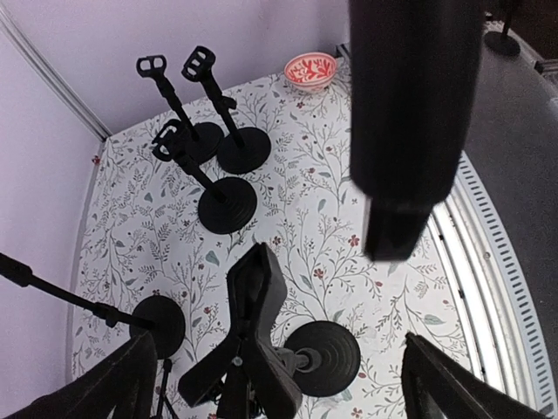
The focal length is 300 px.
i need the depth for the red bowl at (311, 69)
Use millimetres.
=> Somewhere near 633 mm.
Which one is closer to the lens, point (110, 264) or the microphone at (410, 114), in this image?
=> The microphone at (410, 114) is closest.
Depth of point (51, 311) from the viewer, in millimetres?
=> Estimated at 482 mm.
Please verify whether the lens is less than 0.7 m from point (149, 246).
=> yes
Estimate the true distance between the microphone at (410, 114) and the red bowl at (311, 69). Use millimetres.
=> 650 mm
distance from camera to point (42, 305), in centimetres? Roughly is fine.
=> The depth is 47 cm.
